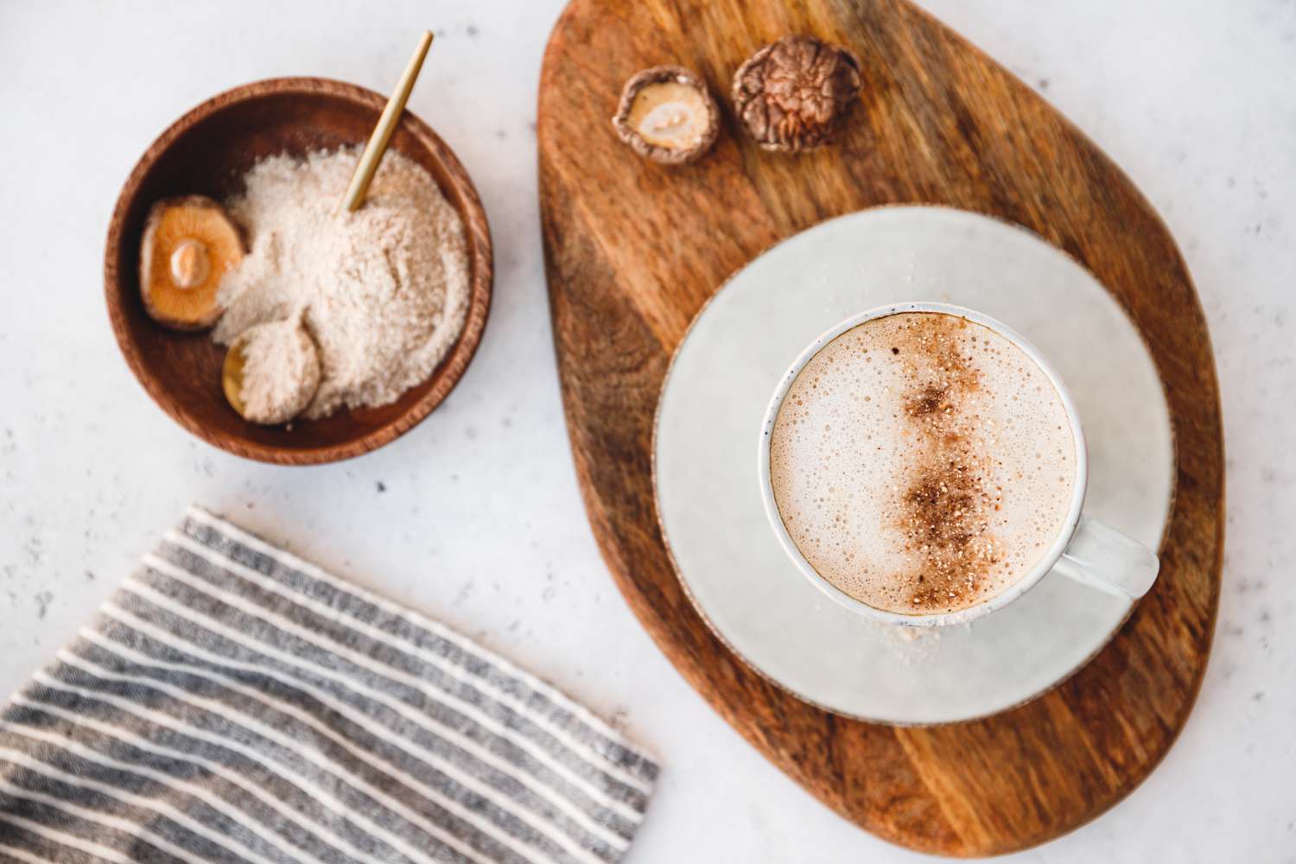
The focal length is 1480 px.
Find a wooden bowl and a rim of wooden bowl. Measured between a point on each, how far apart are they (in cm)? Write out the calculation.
Wooden bowl: at (220, 175), depth ≈ 47.6 cm
Rim of wooden bowl: at (442, 368), depth ≈ 46.7 cm
Offset in the image plane ≈ 9.6 cm
Depth offset = 47.6 − 46.7 = 0.9 cm
Distance = √(offset in the image plane² + depth offset²) = √(9.6² + 0.9²) = 9.6 cm
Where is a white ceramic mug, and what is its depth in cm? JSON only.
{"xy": [1065, 552], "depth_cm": 38.7}
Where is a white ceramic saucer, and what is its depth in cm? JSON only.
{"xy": [731, 487], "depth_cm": 43.9}
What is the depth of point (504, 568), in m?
0.497
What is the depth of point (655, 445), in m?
0.437
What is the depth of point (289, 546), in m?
0.502
